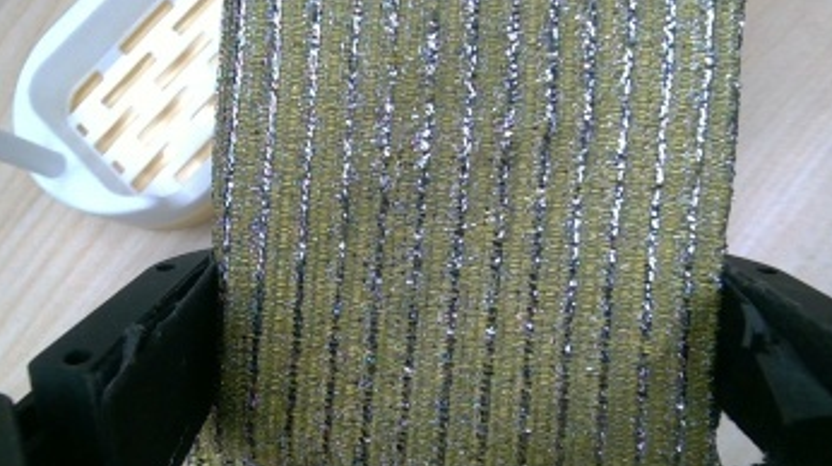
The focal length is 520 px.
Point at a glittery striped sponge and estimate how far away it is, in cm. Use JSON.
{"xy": [477, 121], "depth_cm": 7.7}
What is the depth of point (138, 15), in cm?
16.5
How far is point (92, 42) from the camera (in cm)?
16.1
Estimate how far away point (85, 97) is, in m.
0.165
